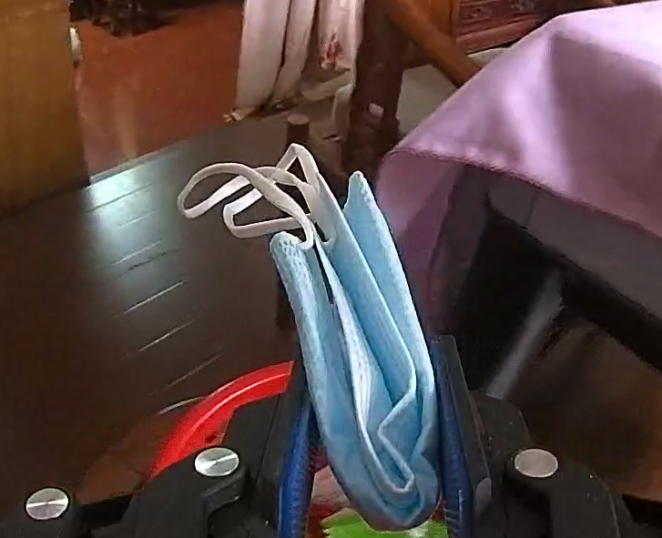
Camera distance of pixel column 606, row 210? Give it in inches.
10.1 in

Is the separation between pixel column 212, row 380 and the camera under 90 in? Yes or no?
yes

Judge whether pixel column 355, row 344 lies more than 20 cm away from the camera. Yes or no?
no

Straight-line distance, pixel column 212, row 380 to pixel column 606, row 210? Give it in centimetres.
85.9 cm

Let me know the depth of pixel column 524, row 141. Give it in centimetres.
26.0 cm

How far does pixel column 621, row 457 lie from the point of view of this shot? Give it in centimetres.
93.6 cm

